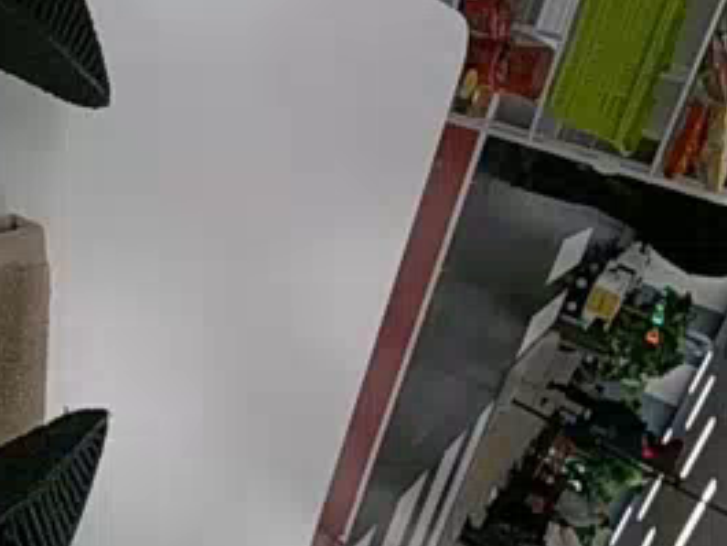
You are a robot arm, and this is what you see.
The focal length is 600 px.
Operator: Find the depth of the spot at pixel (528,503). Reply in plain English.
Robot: About 27.3 feet.
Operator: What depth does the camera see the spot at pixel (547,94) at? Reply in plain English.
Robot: Looks like 4.6 feet.
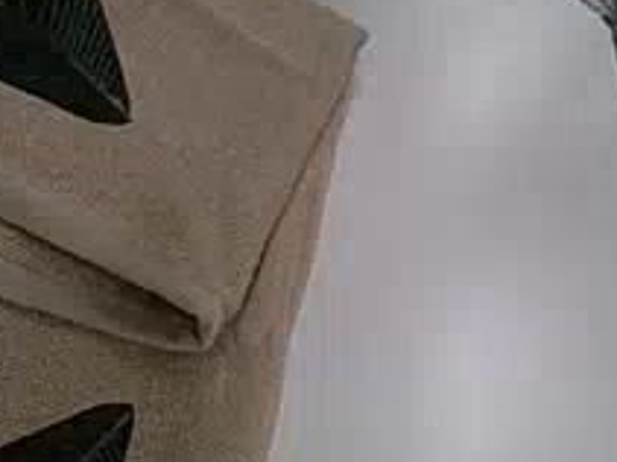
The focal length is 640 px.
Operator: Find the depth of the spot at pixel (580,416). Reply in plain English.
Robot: About 1.3 feet.
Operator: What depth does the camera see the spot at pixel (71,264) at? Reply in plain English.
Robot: Looks like 0.9 feet.
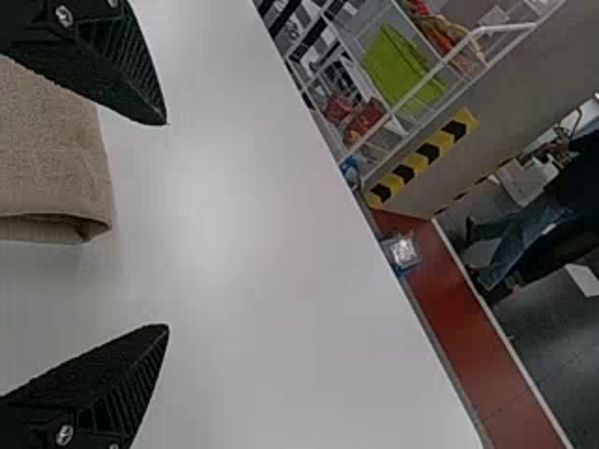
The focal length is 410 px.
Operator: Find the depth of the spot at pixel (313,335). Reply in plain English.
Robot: About 1.2 feet.
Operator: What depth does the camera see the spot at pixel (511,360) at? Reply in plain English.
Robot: Looks like 8.5 feet.
